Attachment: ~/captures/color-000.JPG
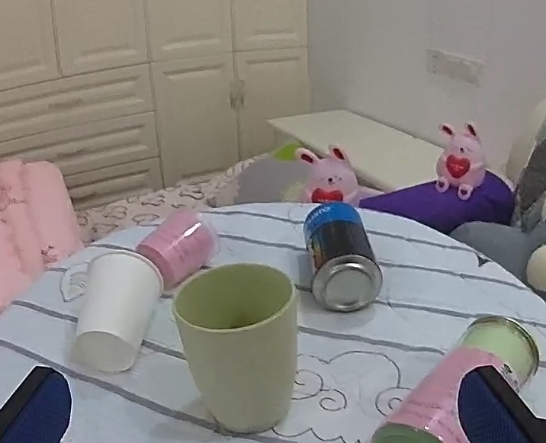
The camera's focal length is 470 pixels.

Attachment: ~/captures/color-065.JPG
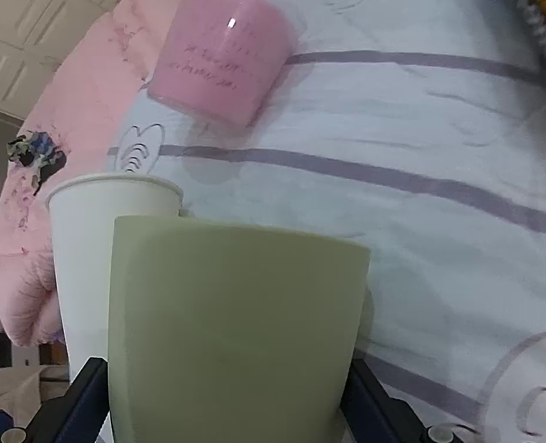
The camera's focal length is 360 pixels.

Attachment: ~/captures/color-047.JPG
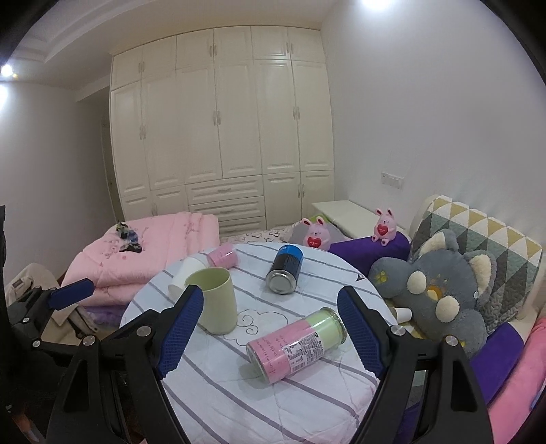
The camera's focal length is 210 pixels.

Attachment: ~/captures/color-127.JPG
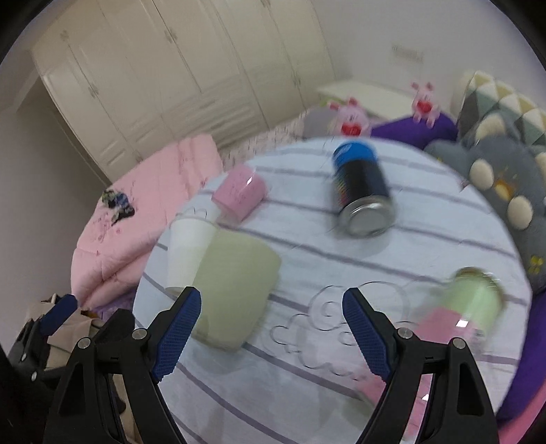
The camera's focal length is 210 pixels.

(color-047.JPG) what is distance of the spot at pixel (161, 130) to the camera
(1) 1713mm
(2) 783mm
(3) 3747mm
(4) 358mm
1
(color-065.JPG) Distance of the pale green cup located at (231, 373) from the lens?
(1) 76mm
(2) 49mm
1
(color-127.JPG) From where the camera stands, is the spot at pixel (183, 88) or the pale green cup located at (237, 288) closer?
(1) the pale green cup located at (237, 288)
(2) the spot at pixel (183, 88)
1
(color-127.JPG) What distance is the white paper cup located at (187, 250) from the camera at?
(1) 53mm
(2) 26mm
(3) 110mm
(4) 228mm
4
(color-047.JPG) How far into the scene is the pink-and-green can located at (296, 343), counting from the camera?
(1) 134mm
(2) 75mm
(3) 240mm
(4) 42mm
3
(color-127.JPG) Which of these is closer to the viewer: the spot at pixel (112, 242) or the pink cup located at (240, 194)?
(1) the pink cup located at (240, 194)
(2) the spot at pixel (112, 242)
1
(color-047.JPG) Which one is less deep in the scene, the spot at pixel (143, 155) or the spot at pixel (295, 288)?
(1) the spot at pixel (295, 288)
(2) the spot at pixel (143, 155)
1
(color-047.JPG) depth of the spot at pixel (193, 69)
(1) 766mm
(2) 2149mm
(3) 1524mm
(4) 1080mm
3
